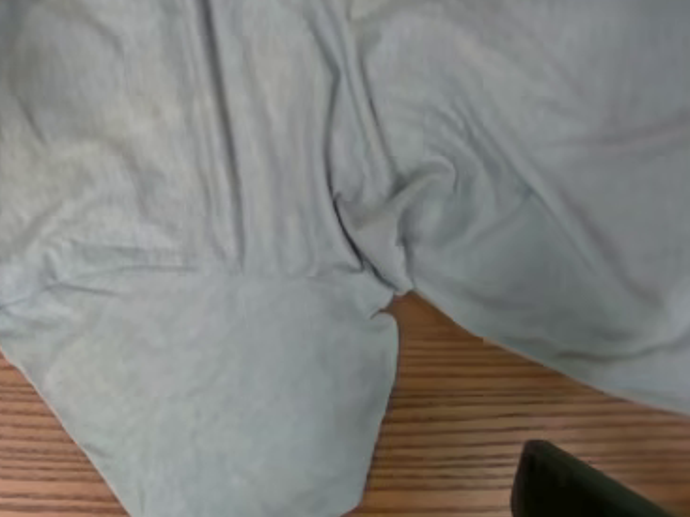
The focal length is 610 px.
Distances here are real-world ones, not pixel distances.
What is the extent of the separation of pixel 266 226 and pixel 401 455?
16.2cm

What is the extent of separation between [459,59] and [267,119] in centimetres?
11.7

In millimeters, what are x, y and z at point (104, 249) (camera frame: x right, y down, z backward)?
(-133, -5, -321)

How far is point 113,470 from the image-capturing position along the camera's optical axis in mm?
334

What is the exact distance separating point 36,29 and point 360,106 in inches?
7.14

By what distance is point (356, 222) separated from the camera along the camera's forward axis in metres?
0.358

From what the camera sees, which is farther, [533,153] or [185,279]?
[533,153]

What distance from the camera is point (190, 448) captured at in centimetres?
34.5

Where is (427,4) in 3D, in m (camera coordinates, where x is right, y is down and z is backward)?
(0.046, -0.144, -0.357)

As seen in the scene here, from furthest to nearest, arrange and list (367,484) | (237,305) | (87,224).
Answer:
1. (367,484)
2. (237,305)
3. (87,224)

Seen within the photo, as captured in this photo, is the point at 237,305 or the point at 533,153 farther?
the point at 533,153

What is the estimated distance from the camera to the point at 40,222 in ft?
1.016

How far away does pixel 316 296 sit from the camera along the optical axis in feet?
1.168

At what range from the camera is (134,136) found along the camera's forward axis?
0.320 meters

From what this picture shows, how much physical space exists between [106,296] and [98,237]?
0.033m

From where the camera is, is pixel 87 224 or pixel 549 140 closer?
pixel 87 224

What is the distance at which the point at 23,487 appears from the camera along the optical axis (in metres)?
0.321

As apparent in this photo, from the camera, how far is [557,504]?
0.293ft

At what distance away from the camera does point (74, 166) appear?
31.2 cm

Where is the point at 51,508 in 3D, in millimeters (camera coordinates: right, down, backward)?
(-167, 144, -326)

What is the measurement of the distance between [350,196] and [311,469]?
0.534 ft

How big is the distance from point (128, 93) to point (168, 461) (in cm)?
21.0

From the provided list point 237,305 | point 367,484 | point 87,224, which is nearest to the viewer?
point 87,224
